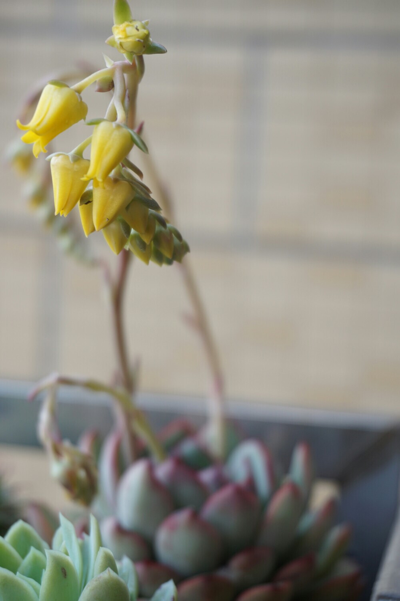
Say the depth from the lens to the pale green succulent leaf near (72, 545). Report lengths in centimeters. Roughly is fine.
20 cm
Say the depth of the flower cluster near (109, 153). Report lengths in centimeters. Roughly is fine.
16 cm
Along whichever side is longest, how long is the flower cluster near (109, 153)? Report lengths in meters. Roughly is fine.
0.04 m
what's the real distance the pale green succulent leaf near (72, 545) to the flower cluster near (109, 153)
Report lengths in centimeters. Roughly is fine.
9 cm
